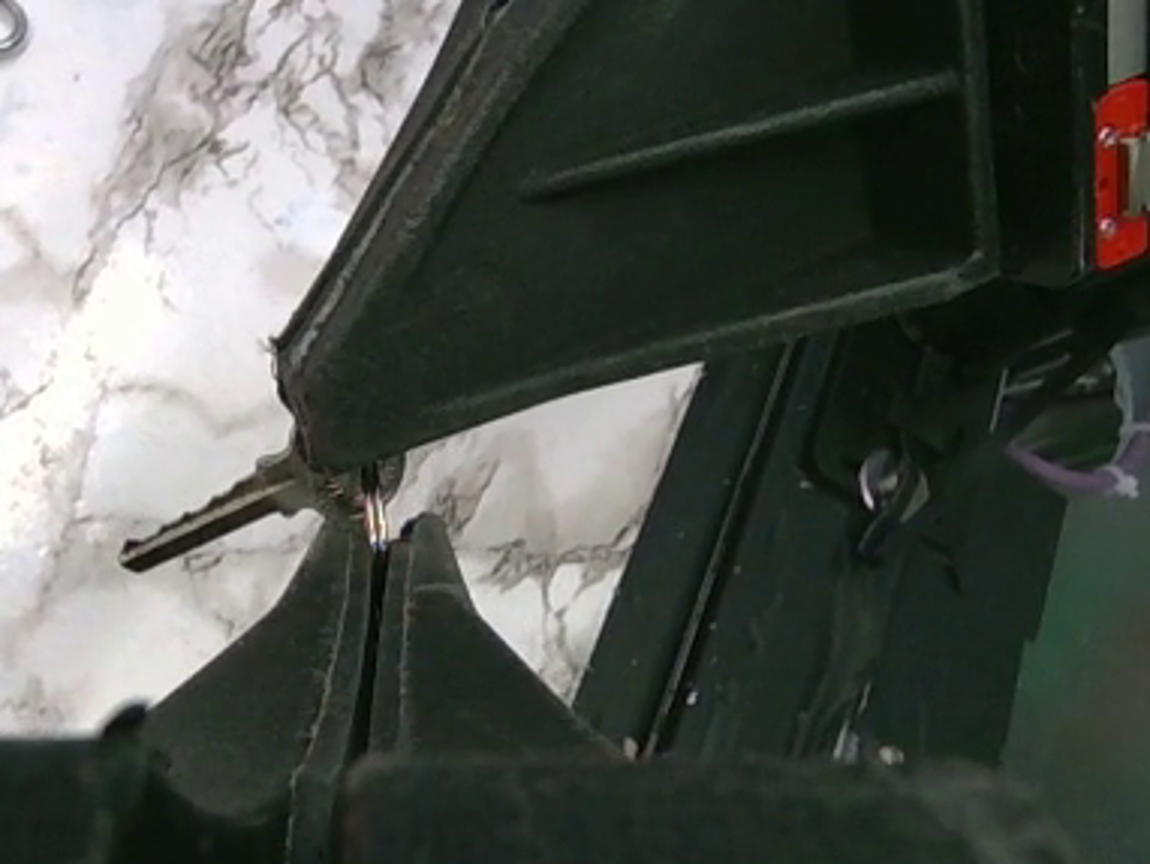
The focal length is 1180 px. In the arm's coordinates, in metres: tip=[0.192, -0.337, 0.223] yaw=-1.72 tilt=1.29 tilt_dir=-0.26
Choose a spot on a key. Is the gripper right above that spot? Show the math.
Key: at (284, 486)
Where the gripper would land: (173, 732)
Offset right in the image ≈ -0.016 m, after correcting for the viewing angle (in raw pixels, the point is right of the landing spot)
Offset up in the image ≈ 0.003 m
Image right, in the arm's axes = (cos(yaw), sin(yaw)) = (cos(-1.72), sin(-1.72)) = (-0.149, -0.989)
Image up, in the arm's axes = (-sin(yaw), cos(yaw)) = (0.989, -0.149)
Move = offset right × image right + offset up × image up = -0.016 × (-0.149, -0.989) + 0.003 × (0.989, -0.149) = (0.005, 0.015) m
Goal = tip + move = (0.192, -0.337) + (0.005, 0.015) = (0.197, -0.322) m
Length of the move = √(0.005² + 0.015²) = 0.016 m
Lined up (within 0.02 m)? 0.016 < 0.02, so yes
